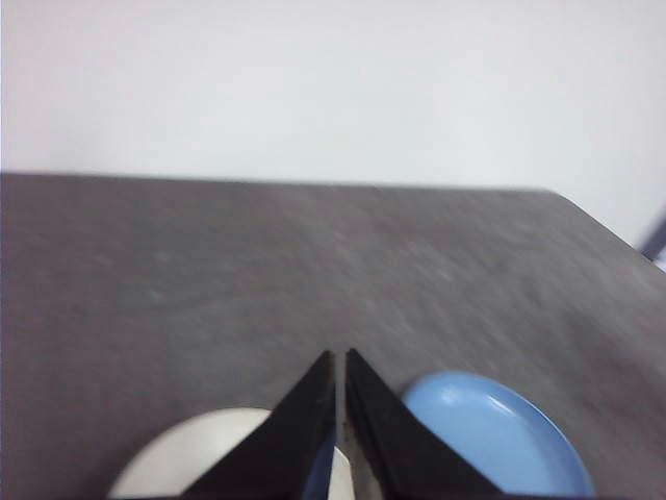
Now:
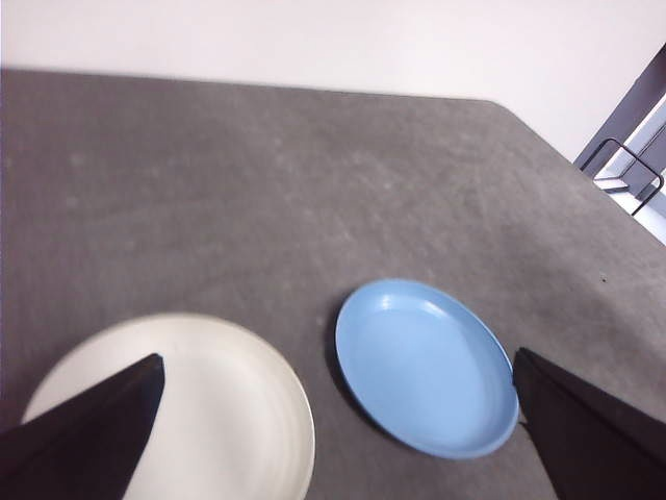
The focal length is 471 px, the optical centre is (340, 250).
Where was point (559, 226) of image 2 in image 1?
[628, 317]
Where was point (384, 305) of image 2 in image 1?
[446, 399]
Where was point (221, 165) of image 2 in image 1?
[287, 259]
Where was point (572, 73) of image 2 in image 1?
[629, 160]
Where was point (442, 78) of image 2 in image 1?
[496, 170]
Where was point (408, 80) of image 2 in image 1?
[462, 173]
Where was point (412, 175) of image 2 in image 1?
[470, 265]
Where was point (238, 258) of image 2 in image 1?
[303, 350]
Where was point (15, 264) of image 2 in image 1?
[105, 355]
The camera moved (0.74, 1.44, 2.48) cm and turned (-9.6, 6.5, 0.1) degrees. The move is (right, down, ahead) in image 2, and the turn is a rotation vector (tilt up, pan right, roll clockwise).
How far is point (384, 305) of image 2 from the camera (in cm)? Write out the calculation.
Same point in image 1: (446, 399)
Lens distortion: small
With the camera's turn undone = (446, 399) rotated by (9.6, -6.5, -0.1) degrees = (388, 314)
Parallax in y = 314 - 305 = 9 px, too small to triangulate
Depth by eye: about 52.6 cm
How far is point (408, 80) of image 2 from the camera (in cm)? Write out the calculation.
Same point in image 1: (462, 173)
Lens distortion: small
With the camera's turn undone = (462, 173) rotated by (9.6, -6.5, -0.1) degrees = (410, 91)
Parallax in y = 91 - 80 = 11 px
Pixels from centre = 91 - 250 = -159 px
Depth = (focal length * move down - pixels from centre * move ahead) / parallax = (471 * 1.44 - (-159) * 2.48) / 11 = (678.24 - (-394.32)) / 11 = 1072.56 / 11 = 97.5 cm
